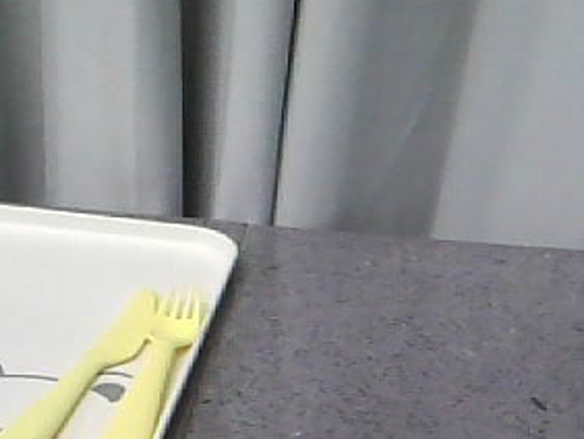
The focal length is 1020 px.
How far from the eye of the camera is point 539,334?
22.11 inches

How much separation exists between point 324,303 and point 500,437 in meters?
0.147

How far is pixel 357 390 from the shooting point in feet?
1.634

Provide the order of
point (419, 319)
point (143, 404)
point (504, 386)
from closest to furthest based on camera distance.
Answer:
point (143, 404) < point (504, 386) < point (419, 319)

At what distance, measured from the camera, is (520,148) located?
0.673 meters

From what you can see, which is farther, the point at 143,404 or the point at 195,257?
the point at 195,257

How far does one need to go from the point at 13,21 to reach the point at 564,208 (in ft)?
1.240

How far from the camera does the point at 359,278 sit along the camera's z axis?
61.0 centimetres

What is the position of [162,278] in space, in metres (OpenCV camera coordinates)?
(-0.074, 0.034, 0.586)

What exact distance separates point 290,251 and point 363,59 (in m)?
0.128

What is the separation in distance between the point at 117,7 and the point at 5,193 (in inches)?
6.65

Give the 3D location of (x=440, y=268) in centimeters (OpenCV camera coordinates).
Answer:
(9.2, 3.0, 63.2)

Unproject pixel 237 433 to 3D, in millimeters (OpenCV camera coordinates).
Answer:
(-25, 98, 460)

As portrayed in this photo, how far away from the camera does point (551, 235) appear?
68.6 cm

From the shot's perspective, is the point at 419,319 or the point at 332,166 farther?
the point at 332,166

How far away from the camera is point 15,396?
0.472 meters

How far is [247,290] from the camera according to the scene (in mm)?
587

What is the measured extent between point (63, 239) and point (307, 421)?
0.229 meters

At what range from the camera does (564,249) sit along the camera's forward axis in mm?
674

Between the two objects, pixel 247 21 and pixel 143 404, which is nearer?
pixel 143 404

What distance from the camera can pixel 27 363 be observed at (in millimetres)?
498

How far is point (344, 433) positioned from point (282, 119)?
260 mm

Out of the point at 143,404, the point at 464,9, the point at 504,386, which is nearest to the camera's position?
the point at 143,404
